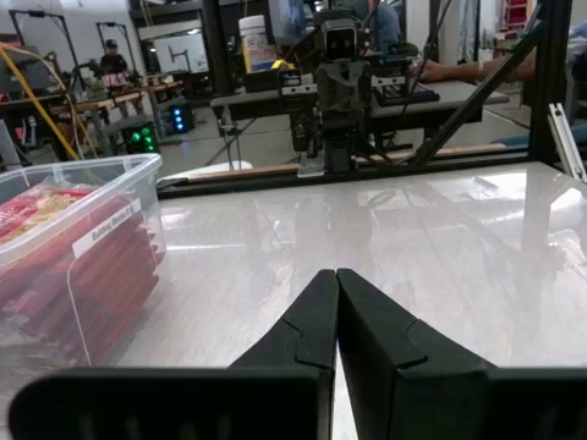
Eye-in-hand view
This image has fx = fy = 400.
How far back from the spot at [95, 293] is the spot at [176, 235] along the optical axis?
Answer:
roughly 29.7 cm
How far off is the spot at [25, 157] from the spot at [64, 246]?
Answer:
roughly 442.8 cm
Where along the depth axis is the spot at [380, 358], counting from the camera?
Answer:
roughly 6.6 cm
